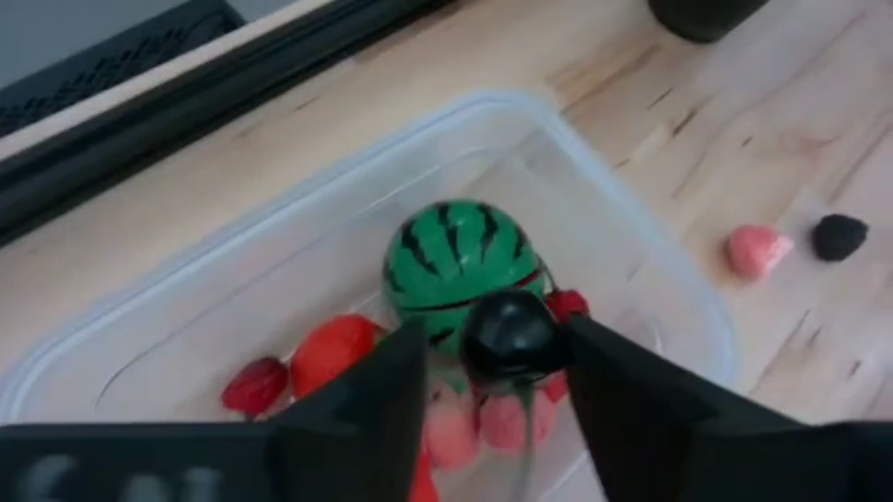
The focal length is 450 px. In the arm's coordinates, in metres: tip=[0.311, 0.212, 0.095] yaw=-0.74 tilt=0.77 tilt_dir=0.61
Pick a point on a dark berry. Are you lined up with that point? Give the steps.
Dark berry: pixel (509, 336)
Spot straight below the gripper: (492, 333)
Offset right in the image ≈ 0.001 m
Offset up in the image ≈ -0.004 m
Image right, in the arm's axes = (cos(yaw), sin(yaw)) = (cos(-0.74), sin(-0.74)) = (0.738, -0.674)
Image up, in the arm's axes = (-sin(yaw), cos(yaw)) = (0.674, 0.738)
Move = offset right × image right + offset up × image up = 0.001 × (0.738, -0.674) + (-0.004) × (0.674, 0.738) = (-0.002, -0.004) m
Target = tip + move = (0.311, 0.212) + (-0.002, -0.004) = (0.309, 0.208) m
Length of the move = √((-0.002)² + (-0.004)²) = 0.004 m
Lined up (within 0.02 m)? 0.004 < 0.02, so yes
